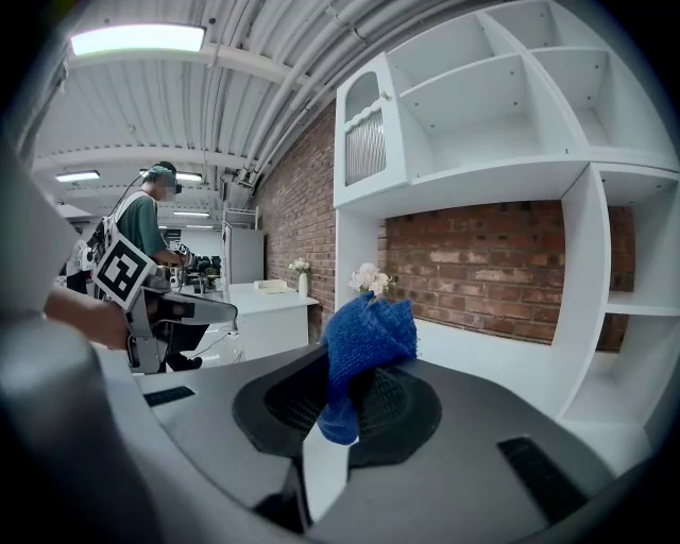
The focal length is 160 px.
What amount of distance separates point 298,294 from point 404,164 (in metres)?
1.30

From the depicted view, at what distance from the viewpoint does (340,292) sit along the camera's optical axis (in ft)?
2.00

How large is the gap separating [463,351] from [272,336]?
1.09 meters

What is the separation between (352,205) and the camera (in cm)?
55.6

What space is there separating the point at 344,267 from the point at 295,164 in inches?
63.89

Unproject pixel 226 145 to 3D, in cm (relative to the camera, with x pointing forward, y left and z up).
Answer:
(194.0, 191.1, 203.1)

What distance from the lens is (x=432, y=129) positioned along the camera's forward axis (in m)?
0.45

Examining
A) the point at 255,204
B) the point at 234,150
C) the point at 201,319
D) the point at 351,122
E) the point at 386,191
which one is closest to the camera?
the point at 201,319

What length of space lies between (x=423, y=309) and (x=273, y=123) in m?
2.46

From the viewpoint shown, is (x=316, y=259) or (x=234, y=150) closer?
(x=316, y=259)

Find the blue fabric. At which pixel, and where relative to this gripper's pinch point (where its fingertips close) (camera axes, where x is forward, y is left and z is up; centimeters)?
(368, 340), offset (-3.6, -1.9, 1.9)

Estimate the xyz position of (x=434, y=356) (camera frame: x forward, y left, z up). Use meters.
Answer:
(0.456, -0.308, -0.299)

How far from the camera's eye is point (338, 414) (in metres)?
0.09

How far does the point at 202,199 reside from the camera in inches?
135.81

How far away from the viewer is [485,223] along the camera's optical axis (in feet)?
1.48

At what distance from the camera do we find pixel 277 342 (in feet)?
3.41

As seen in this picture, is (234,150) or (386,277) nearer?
(386,277)

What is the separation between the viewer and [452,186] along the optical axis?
1.101 feet
